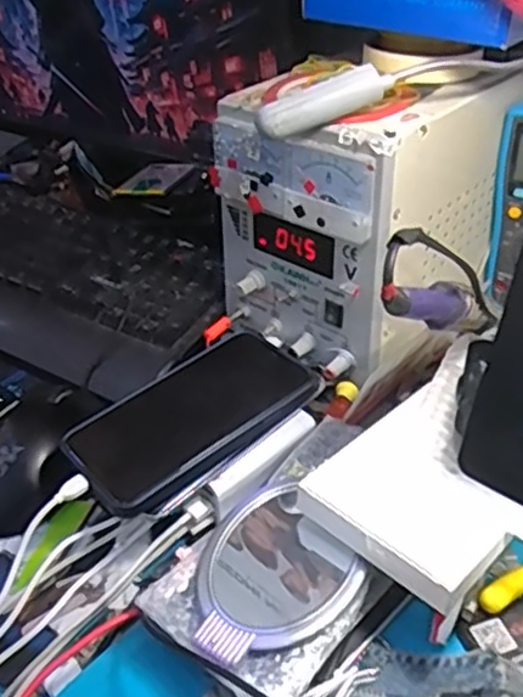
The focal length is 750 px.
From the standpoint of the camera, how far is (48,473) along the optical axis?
0.511m

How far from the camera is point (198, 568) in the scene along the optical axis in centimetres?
42.0

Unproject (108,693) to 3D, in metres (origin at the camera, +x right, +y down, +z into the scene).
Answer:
(-0.081, 0.180, 0.409)

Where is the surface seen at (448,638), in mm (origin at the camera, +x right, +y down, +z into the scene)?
(97, 151, 422)

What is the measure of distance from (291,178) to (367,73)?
85mm

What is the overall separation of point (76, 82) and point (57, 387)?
40.1cm

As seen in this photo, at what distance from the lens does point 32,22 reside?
761 mm

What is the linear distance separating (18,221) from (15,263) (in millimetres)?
79

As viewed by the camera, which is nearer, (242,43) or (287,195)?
(287,195)

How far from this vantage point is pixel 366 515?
16.31 inches

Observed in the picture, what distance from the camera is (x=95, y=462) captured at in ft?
1.505

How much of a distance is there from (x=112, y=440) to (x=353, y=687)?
19.2 cm

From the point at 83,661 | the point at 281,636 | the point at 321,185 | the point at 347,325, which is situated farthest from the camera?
the point at 347,325

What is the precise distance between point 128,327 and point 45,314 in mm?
94

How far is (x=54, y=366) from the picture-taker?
0.632 m

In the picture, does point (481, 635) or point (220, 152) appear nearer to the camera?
point (481, 635)

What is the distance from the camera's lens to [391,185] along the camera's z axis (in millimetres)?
465

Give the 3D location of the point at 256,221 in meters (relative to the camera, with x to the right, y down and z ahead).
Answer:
(-0.004, -0.093, 0.545)

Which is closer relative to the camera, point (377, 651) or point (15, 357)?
point (377, 651)

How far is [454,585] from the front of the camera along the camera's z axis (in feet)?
1.249

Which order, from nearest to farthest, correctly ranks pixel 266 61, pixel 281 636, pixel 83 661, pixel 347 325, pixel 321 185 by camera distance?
pixel 281 636 < pixel 83 661 < pixel 321 185 < pixel 347 325 < pixel 266 61

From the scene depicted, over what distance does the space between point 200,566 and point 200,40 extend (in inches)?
17.59

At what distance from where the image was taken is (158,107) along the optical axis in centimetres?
71.8
